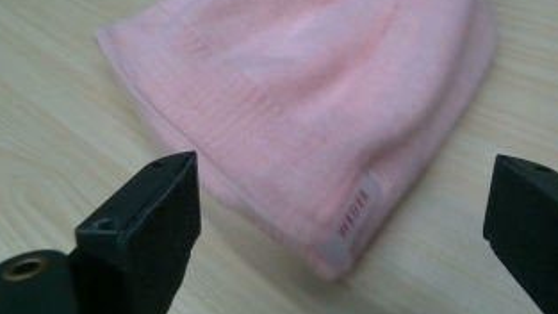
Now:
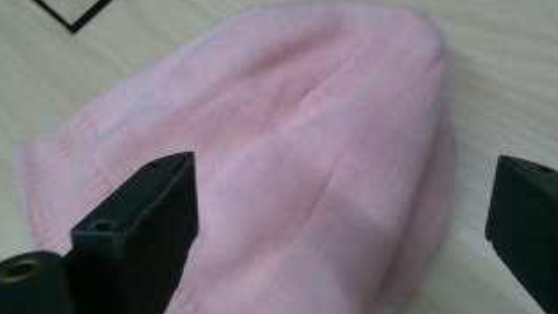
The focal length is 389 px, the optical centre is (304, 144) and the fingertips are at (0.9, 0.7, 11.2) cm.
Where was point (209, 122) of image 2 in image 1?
out of view
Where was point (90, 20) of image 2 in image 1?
out of view
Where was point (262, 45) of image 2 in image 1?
out of view
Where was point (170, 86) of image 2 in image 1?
out of view
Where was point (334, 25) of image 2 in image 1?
out of view
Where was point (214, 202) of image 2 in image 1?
[292, 45]
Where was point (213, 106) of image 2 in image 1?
out of view
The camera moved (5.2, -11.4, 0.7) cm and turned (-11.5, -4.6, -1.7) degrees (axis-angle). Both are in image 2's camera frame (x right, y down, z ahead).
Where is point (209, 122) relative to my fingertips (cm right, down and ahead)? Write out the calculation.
Match in image 1: out of view, so can't triangulate
Estimated depth ≈ 18.8 cm
Right of the camera = (x - centre x) * depth / focal length = (209 - 304) * 18.8 / 389 = -4.6 cm
Down from the camera = (y - centre y) * depth / focal length = (122 - 144) * 18.8 / 389 = -1.1 cm
Offset = (right, down, depth) - fingertips = (-4.6, -1.1, 18.8) - (0.9, 0.7, 11.2) = (-5.5, -1.8, 7.6) cm
Would closing now pinch that exact spot? no
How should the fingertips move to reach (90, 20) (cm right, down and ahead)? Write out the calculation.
Match in image 1: out of view, so can't triangulate
Estimated depth ≈ 27.1 cm
Right of the camera ≈ -15.1 cm
Down from the camera ≈ -8.7 cm
Offset = (right, down, depth) - fingertips = (-15.1, -8.7, 27.1) - (0.9, 0.7, 11.2) = (-16.0, -9.4, 15.9) cm
Would closing now pinch that exact spot? no
